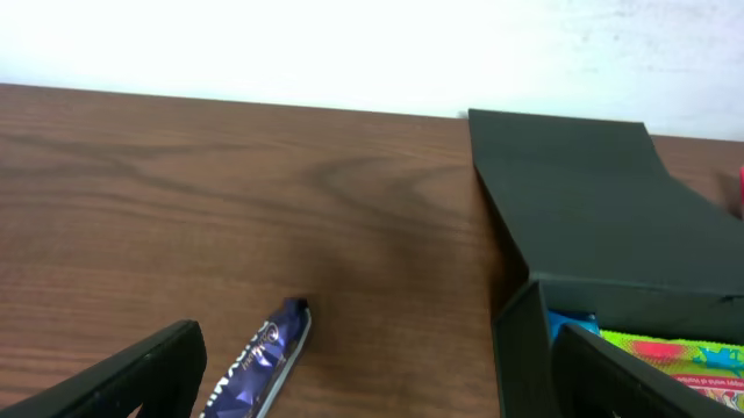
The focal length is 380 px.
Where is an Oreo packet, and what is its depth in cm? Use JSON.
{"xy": [247, 389], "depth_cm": 23.3}
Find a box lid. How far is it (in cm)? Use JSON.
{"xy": [608, 222], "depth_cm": 28.3}
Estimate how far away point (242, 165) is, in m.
0.365
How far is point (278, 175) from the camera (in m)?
0.361
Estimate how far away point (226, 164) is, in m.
0.365
